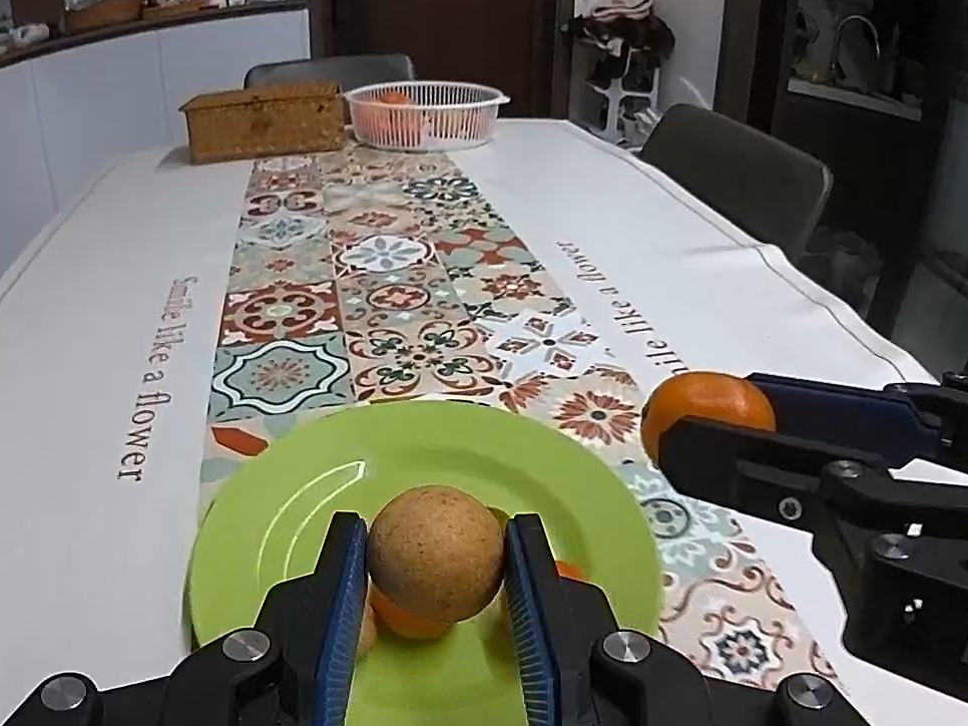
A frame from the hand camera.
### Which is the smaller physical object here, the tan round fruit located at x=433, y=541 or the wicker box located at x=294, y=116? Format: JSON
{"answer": "tan round fruit"}

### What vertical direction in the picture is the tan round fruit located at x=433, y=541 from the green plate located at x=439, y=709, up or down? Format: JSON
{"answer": "up"}

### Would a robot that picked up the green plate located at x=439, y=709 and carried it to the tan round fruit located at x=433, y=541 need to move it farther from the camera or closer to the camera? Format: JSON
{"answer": "closer"}

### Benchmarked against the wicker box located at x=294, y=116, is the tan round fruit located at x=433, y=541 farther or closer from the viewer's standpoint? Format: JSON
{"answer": "closer"}

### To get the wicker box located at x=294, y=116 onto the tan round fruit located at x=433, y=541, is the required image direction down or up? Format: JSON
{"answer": "down"}

